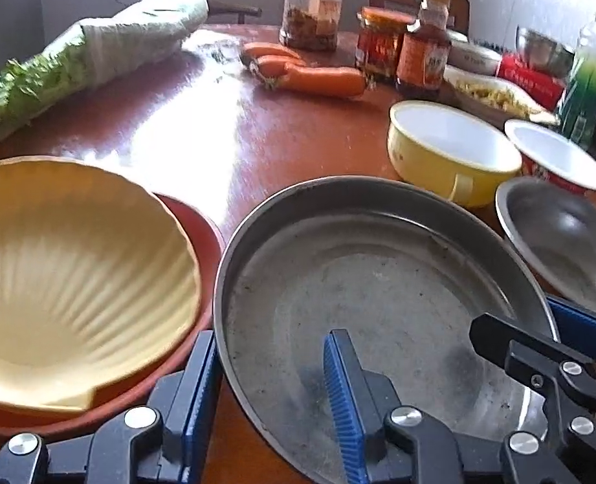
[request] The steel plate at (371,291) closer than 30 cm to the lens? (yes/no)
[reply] yes
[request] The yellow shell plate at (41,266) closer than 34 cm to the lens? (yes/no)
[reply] yes
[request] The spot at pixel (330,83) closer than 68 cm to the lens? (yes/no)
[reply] yes
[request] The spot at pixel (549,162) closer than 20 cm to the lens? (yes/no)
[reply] no
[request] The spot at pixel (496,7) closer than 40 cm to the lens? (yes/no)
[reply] no
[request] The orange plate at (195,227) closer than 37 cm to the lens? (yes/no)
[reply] yes
